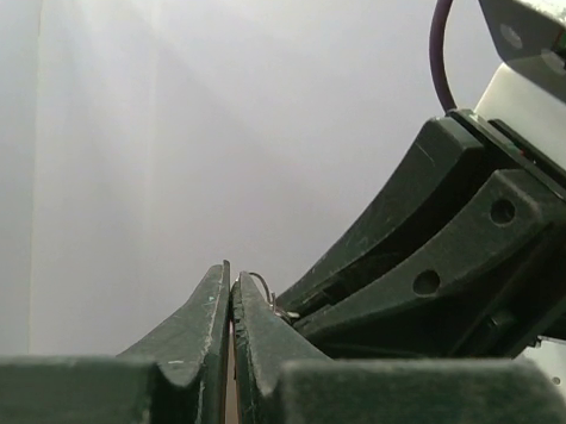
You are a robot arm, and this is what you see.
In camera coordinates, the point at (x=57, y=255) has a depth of 83.4 centimetres.
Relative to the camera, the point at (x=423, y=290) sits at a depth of 16.3 centimetres.
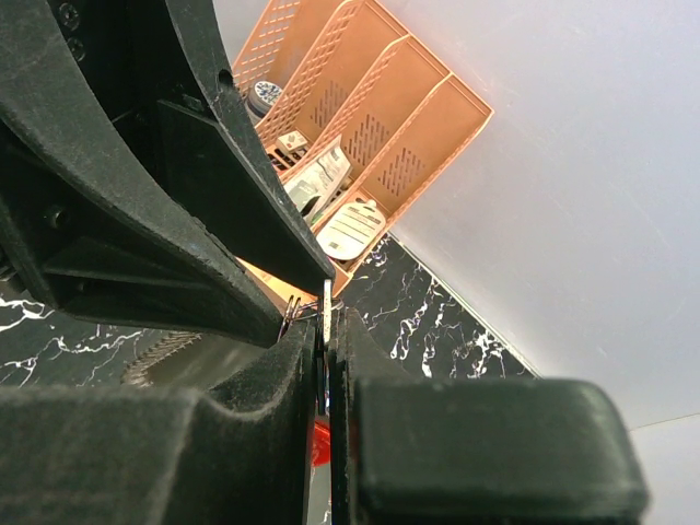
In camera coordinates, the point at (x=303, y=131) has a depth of 76.5 centimetres.
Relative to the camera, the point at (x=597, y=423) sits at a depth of 3.3 centimetres.
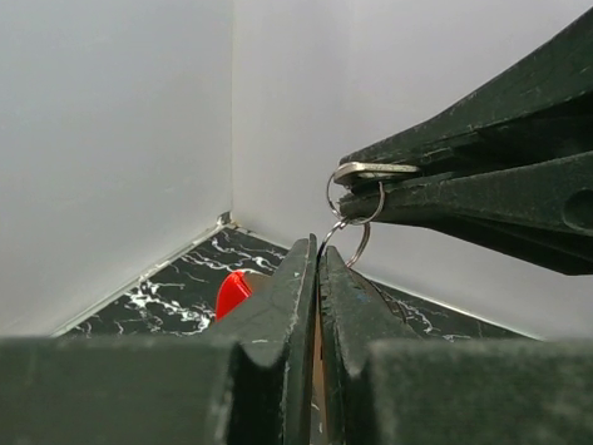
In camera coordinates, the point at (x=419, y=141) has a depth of 13.3 centimetres.
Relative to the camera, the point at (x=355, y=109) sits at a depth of 78.7 centimetres.
